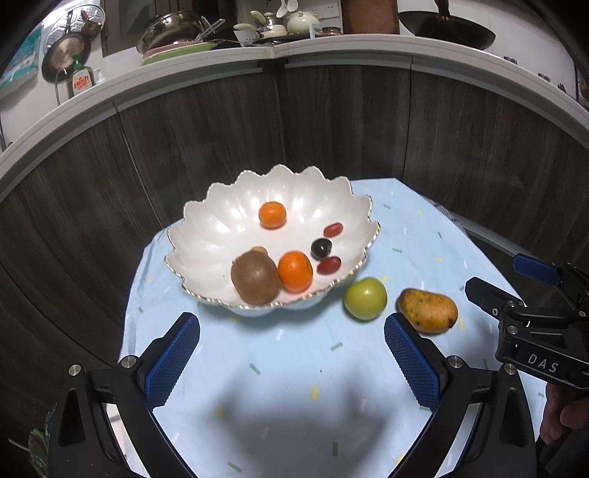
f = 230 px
> Next, the distance between the point at (275, 399) and the point at (175, 237). Use millimetres. Answer in a sentence.
The Euclidean distance from the point at (275, 399) to the point at (175, 237) measures 239 mm.
> Tell me how far into the scene the point at (267, 330) sits, measured from the camera. Use millimetres. Answer in a sentence.
From the lens, the point at (267, 330) is about 245 mm away.
> Length of the straight line joining the point at (362, 387) and the point at (186, 327)? Use millimetres. Answer in a sentence.
Taking depth into account, the point at (362, 387) and the point at (186, 327) are 181 mm apart.
> How far away does the point at (410, 278) sit from the point where this was shot? Use millimetres. Answer in a sentence.
Along the camera's viewing axis, the point at (410, 278) is 271 mm out.
> Ranking the point at (275, 399) and the point at (186, 327) by distance from the camera, which comes out farther? Answer in a sentence.
Comparing the point at (275, 399) with the point at (186, 327), the object at greater depth is the point at (275, 399).
> Order the point at (433, 225) and the point at (362, 387) by distance to the camera: which is closest? Answer in a sentence.
Of the point at (433, 225) and the point at (362, 387), the shallower in depth is the point at (362, 387).
> Tell me the distance between the camera and the point at (175, 237). Use millimetres. Answer in a sentence.
From the viewpoint of this photo, the point at (175, 237) is 283 mm away.
